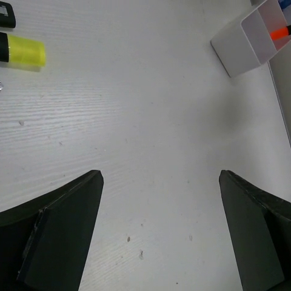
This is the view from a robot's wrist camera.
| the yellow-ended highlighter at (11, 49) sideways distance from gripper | left: 14.1 centimeters |
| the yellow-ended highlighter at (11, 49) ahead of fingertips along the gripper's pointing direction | 12.9 centimeters |
